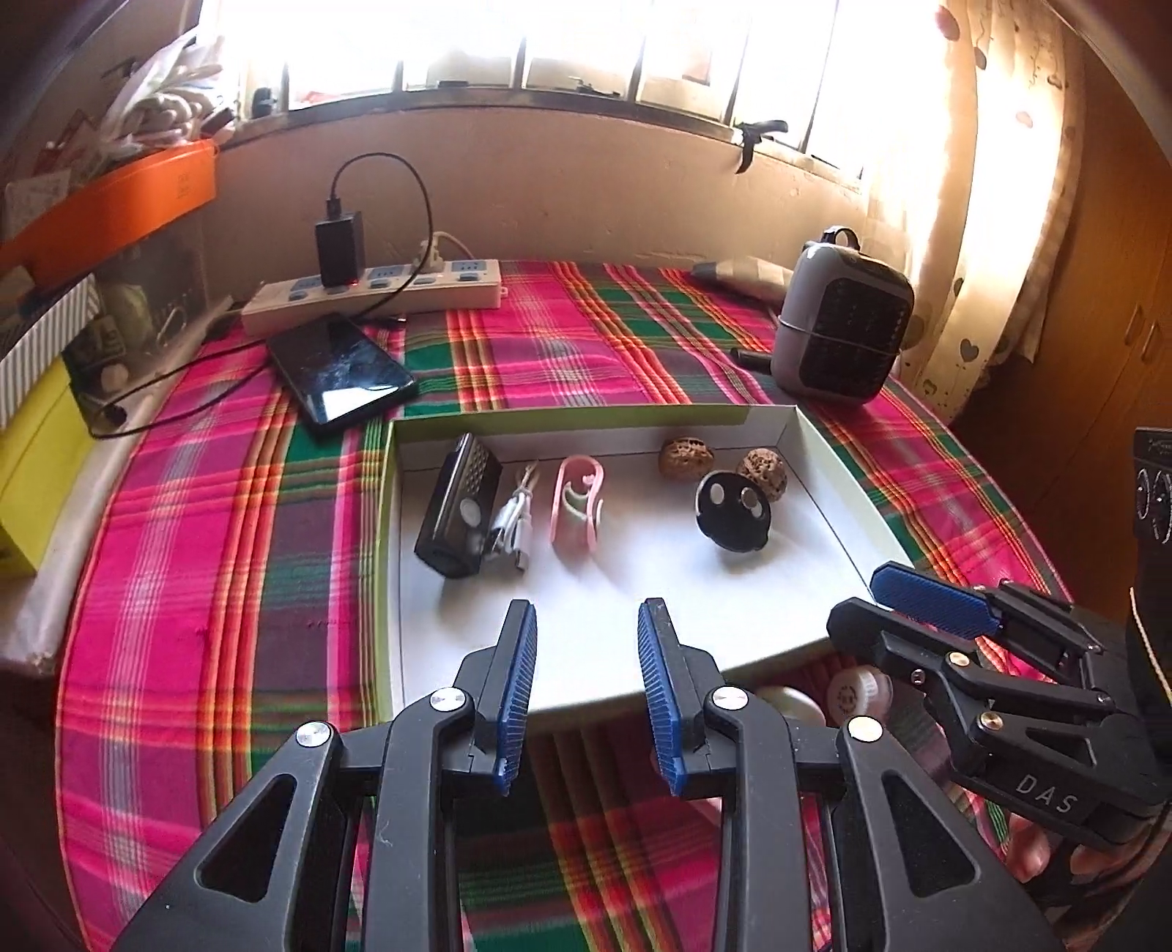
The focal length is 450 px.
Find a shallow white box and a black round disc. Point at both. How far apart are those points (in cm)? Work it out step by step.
Shallow white box: pixel (842, 512), depth ≈ 23.3 cm
Black round disc: pixel (732, 508), depth ≈ 21.7 cm
Offset in the image plane ≈ 7.6 cm
Depth offset = 23.3 - 21.7 = 1.6 cm
Distance = √(offset in the image plane² + depth offset²) = √(7.6² + 1.6²) = 7.8 cm
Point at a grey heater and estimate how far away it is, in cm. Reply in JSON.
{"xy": [842, 334], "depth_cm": 29.6}
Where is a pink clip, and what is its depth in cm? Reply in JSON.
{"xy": [578, 504], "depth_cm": 21.3}
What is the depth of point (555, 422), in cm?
23.1
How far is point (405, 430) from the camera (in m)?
0.210
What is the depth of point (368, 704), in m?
0.147
